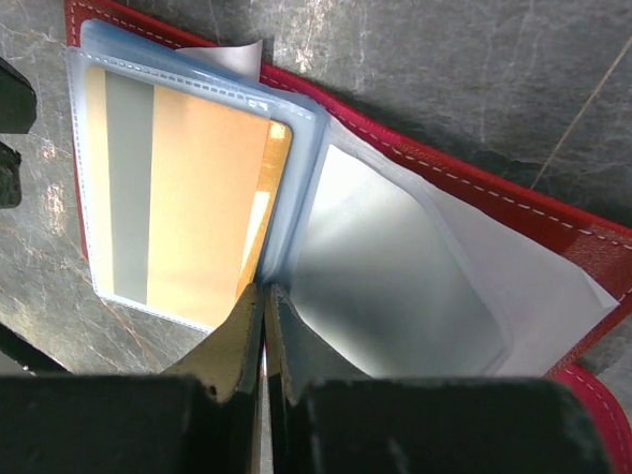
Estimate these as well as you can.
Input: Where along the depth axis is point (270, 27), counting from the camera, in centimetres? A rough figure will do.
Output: 11 cm
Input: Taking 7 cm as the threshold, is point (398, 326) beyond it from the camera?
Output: yes
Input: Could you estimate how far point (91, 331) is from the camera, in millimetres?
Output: 222 mm
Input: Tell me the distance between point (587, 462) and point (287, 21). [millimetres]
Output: 101 mm
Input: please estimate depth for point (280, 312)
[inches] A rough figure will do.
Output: 4 in
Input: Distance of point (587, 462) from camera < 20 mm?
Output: no
